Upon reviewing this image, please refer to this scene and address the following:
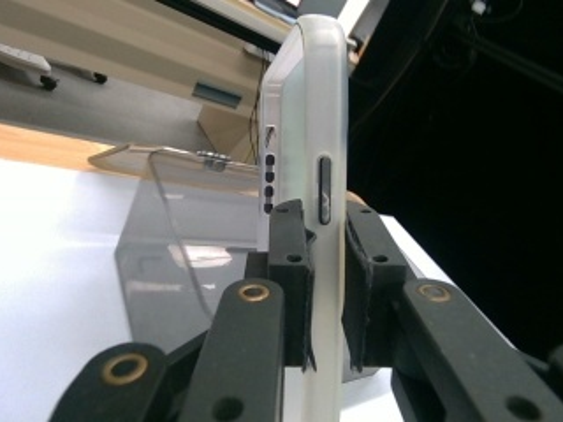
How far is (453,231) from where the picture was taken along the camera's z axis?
138.3cm

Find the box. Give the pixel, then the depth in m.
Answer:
(180, 238), 0.221 m

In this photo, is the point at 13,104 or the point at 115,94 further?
the point at 115,94

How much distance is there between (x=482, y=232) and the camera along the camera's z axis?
4.254 feet

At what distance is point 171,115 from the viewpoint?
2.11 meters

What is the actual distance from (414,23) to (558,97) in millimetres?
521

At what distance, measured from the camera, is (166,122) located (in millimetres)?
2012

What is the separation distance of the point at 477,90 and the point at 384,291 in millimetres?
1483

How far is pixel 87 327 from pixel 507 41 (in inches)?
56.51

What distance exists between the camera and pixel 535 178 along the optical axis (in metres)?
1.17

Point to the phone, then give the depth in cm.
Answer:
(308, 159), 9.3 cm

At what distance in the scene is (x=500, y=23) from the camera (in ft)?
4.07

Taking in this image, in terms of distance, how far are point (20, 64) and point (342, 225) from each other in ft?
6.43

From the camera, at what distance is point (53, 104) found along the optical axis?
5.342 ft

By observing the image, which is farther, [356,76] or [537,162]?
[356,76]

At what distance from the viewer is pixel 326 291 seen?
0.308 feet

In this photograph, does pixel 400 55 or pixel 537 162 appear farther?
pixel 400 55

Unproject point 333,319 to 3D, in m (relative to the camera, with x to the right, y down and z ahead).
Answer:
(0.013, 0.026, 0.093)

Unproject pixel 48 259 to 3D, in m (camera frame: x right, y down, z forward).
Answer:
(-0.174, 0.036, 0.283)
